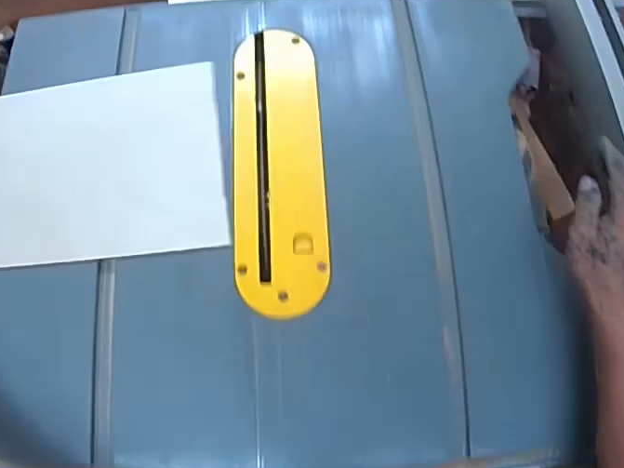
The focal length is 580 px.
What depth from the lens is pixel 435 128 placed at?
0.63 meters

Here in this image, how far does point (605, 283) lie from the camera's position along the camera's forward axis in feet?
1.49

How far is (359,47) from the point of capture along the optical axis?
66.2cm

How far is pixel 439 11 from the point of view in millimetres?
692

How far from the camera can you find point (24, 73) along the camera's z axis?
0.64 metres

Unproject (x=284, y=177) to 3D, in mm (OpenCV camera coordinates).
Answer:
(-29, -59, 605)

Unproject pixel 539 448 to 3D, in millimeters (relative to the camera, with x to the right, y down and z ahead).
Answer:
(236, 224, 530)

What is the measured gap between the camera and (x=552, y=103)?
1.15 meters

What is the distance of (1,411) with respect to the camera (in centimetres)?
52.3

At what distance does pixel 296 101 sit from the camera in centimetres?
63.4

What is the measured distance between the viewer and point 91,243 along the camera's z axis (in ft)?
1.87

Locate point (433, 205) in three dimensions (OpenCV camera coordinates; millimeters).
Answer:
(129, -29, 603)
